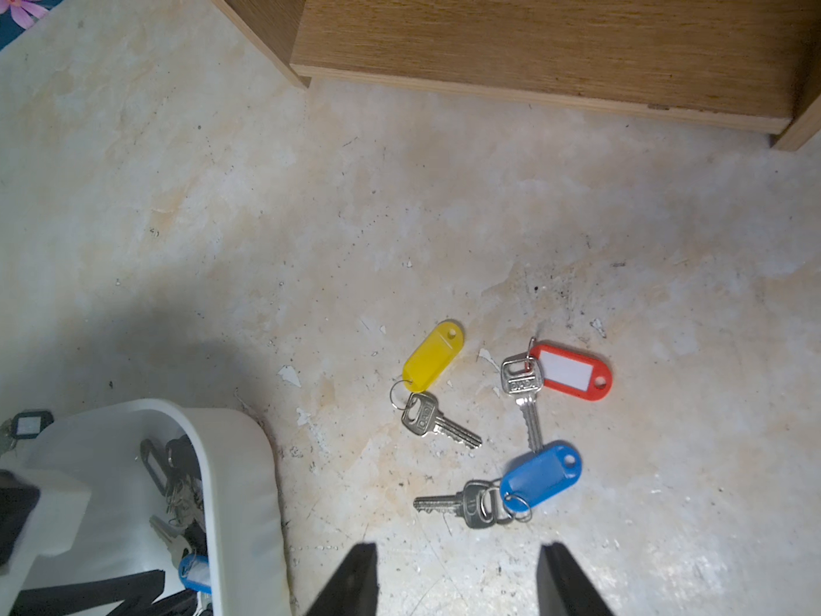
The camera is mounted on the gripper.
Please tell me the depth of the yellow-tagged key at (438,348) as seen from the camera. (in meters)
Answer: 0.245m
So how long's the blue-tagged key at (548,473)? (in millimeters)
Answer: 49mm
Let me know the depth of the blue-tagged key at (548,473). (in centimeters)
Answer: 22.0cm
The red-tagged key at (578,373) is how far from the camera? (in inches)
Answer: 8.7in
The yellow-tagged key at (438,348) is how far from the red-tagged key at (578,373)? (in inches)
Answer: 3.3in
